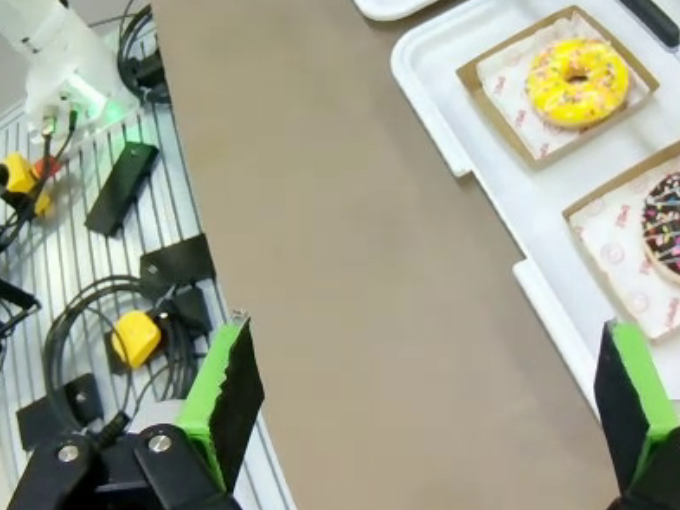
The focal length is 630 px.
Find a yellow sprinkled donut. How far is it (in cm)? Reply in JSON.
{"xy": [578, 76], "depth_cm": 54.8}
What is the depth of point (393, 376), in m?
0.487
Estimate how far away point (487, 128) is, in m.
0.573
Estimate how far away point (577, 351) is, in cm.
43.1
